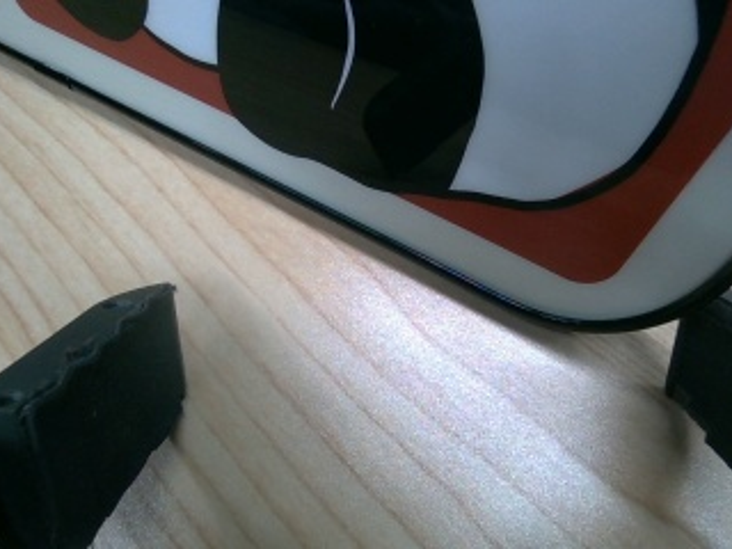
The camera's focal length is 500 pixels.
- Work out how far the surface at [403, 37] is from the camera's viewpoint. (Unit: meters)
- approximately 0.073 meters
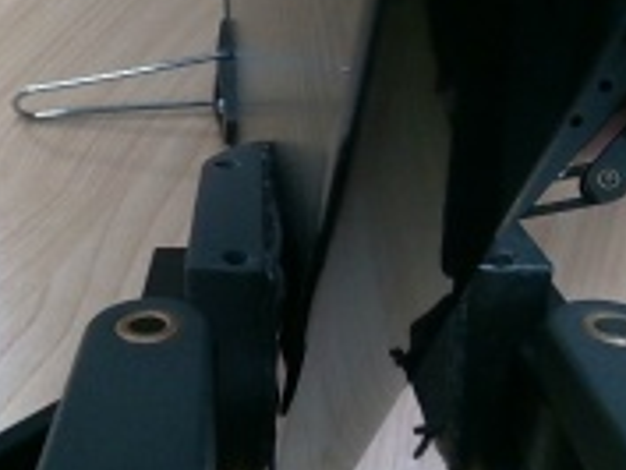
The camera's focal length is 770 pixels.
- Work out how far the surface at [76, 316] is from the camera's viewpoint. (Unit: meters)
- approximately 0.221 meters
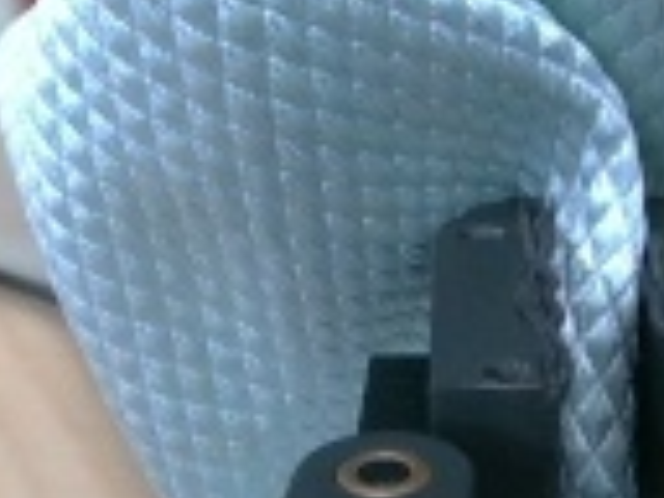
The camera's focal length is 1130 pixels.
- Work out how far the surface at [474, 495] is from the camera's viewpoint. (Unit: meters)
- approximately 0.068 meters
